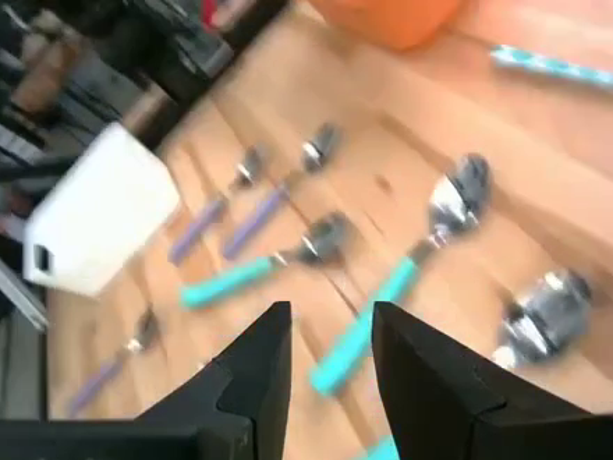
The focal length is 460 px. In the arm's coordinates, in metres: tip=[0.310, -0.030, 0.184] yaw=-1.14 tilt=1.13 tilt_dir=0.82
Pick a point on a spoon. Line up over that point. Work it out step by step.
Spoon: pixel (460, 195)
Spot straight below the gripper: (544, 455)
Gap right in the picture ~ 0.000 m
Gap up in the picture ~ 0.160 m
Picture right, in the arm's axes = (cos(yaw), sin(yaw)) = (cos(-1.14), sin(-1.14)) = (0.418, -0.909)
Picture up, in the arm's axes = (-sin(yaw), cos(yaw)) = (0.909, 0.418)
Move = gap right * picture right + gap up * picture up = 0.000 * (0.418, -0.909) + 0.160 * (0.909, 0.418) = (0.145, 0.067) m
Target = tip + move = (0.310, -0.030) + (0.145, 0.067) = (0.455, 0.037) m
Distance to move = sqrt(0.145**2 + 0.067**2) = 0.160 m
Already lined up (within 0.02 m)? 0.160 >= 0.02, so no
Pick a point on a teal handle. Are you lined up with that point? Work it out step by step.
Teal handle: pixel (206, 292)
Spot straight below the gripper: (544, 455)
Gap right in the picture ~ -0.244 m
Gap up in the picture ~ 0.169 m
Picture right, in the arm's axes = (cos(yaw), sin(yaw)) = (cos(-1.14), sin(-1.14)) = (0.418, -0.909)
Picture up, in the arm's axes = (-sin(yaw), cos(yaw)) = (0.909, 0.418)
Move = gap right * picture right + gap up * picture up = -0.244 * (0.418, -0.909) + 0.169 * (0.909, 0.418) = (0.052, 0.292) m
Target = tip + move = (0.310, -0.030) + (0.052, 0.292) = (0.362, 0.262) m
Distance to move = sqrt(0.052**2 + 0.292**2) = 0.297 m
Lined up (within 0.02 m)? 0.297 >= 0.02, so no
